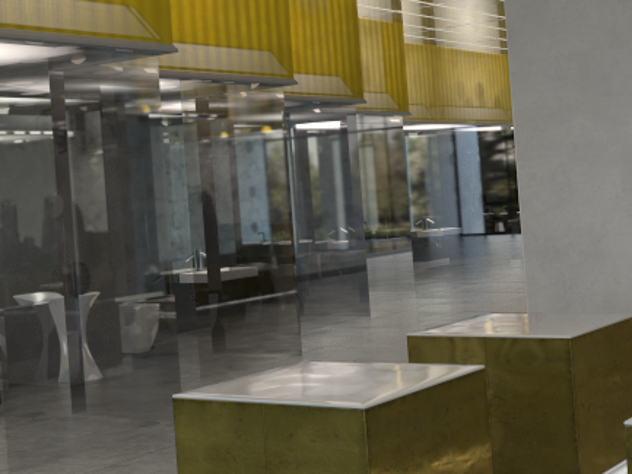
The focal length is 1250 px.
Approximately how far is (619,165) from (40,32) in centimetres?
552

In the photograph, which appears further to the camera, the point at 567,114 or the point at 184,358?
the point at 184,358

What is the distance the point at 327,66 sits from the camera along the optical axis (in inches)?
858

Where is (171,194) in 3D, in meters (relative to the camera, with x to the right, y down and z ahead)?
(-2.53, -0.74, 21.56)

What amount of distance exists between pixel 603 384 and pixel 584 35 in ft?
12.8

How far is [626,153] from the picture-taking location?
1210 centimetres

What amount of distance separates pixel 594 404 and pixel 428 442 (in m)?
2.68

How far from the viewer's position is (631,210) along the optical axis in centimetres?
1212

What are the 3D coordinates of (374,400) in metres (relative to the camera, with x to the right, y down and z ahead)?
(0.29, 0.88, 6.87)

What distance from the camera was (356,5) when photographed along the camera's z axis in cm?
2279

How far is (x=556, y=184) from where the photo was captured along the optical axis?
12456 millimetres

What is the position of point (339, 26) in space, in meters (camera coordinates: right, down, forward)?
(0.38, -3.72, 22.20)

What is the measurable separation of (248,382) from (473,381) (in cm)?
137

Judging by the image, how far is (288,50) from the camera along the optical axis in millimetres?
17766

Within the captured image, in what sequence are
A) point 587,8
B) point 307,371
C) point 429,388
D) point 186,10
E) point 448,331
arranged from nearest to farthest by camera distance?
1. point 429,388
2. point 307,371
3. point 448,331
4. point 587,8
5. point 186,10

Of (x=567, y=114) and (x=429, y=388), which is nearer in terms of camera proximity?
(x=429, y=388)

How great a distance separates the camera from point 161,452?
1144 centimetres

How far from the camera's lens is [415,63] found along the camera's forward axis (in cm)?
3171

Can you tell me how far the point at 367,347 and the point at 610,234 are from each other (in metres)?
6.76

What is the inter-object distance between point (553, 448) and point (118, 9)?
5912mm

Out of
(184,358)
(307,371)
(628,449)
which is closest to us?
(628,449)

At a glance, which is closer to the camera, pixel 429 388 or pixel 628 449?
pixel 628 449

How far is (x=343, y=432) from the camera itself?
6775mm
